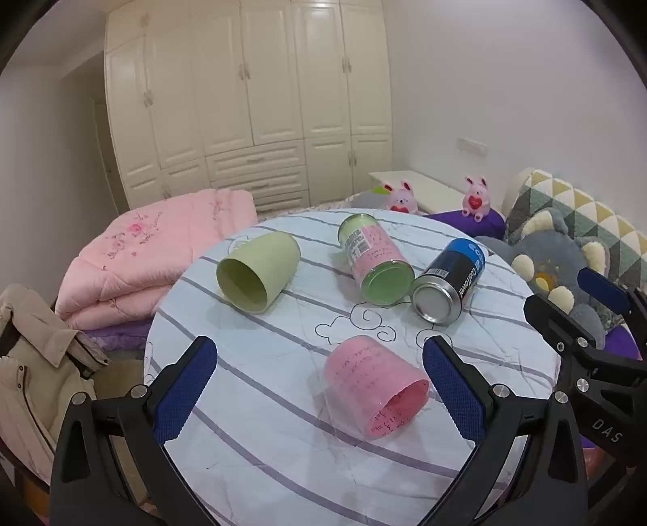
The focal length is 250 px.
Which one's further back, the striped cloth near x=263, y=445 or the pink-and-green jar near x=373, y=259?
the pink-and-green jar

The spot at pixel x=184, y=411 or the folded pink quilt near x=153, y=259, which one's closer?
the spot at pixel x=184, y=411

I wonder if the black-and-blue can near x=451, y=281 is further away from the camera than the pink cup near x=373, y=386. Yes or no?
yes

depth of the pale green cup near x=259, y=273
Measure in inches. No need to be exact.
around 10 in

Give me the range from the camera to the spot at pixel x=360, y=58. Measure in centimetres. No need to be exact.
around 150 cm

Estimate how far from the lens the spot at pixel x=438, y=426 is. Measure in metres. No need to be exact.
around 0.16 m

